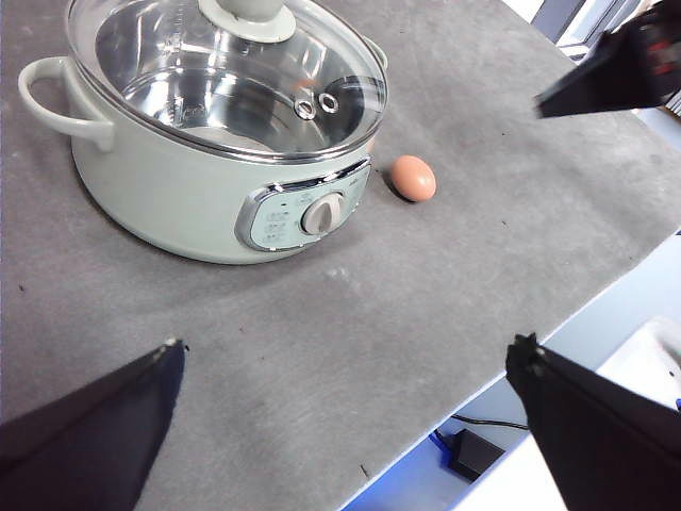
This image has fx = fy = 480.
Which would a vertical shutter slit moving right-to-left across the frame expose last, the knob @ (322, 215) or the handle @ (55, 68)?

The handle

Supposing the image were spun a quarter turn twice, would the handle @ (55, 68) lie to the right or left of the knob @ (322, 215)?

Right

Adding atmospheric haze in post, where far objects fade toward gray, which of the handle @ (55, 68) or the lid @ (220, 105) would keep more of its original color?

The handle

Which of the two gets the larger horizontal pixel coordinate, the lid @ (220, 105) or the reddish-brown egg @ (412, 176)?

The reddish-brown egg

Counting the reddish-brown egg @ (412, 176) and the lid @ (220, 105), how many lie further left in the image than the lid @ (220, 105): none or one?

None

